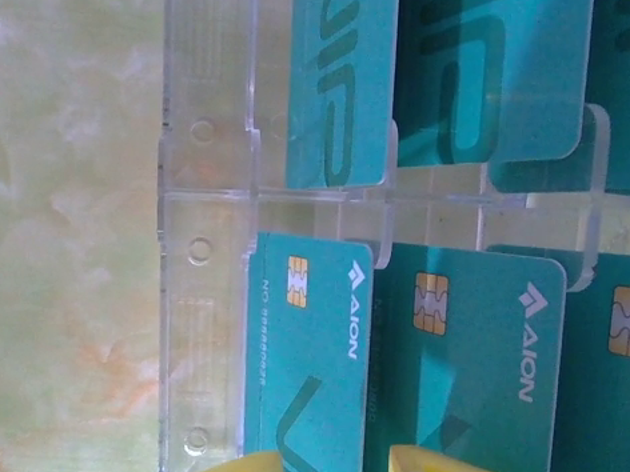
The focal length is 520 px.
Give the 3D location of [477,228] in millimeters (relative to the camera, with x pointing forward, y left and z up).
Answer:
(98, -31, 1)

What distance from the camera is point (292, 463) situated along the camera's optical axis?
0.384 feet

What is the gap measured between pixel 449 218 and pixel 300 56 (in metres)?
0.059

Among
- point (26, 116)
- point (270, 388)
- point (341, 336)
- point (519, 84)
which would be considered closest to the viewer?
point (519, 84)

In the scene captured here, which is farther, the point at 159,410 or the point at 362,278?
the point at 159,410

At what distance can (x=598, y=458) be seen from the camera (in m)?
0.082

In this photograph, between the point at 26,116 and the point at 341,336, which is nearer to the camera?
the point at 341,336

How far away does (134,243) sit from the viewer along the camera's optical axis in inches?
6.42

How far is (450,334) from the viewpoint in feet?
0.305

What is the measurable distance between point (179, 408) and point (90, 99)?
10.0 cm

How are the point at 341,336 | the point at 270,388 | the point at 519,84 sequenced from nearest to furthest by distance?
the point at 519,84 < the point at 341,336 < the point at 270,388

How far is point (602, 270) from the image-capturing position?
0.271ft

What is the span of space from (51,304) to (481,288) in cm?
13.5

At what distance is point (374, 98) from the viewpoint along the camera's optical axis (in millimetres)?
95

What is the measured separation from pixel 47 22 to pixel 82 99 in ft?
0.079

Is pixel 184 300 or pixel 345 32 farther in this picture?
pixel 184 300

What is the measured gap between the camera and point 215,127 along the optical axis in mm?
163

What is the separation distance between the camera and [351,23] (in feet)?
0.341

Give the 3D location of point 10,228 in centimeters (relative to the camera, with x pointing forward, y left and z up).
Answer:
(16.1, 9.4, 0.2)

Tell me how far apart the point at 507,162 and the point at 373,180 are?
2.3cm

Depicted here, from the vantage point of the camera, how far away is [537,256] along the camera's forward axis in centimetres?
8.0

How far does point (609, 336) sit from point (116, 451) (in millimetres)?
151

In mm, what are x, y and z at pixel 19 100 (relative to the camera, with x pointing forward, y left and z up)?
(159, 89, 40)
